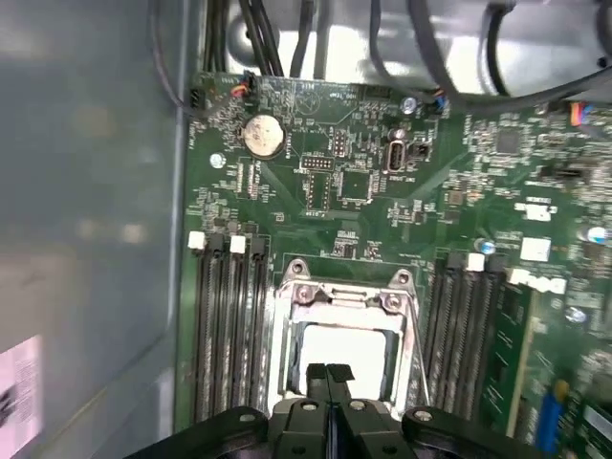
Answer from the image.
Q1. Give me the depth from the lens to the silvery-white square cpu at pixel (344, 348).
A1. 20.0 centimetres

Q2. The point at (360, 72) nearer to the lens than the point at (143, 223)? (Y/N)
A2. N

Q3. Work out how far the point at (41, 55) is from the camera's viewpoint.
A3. 9.6 centimetres

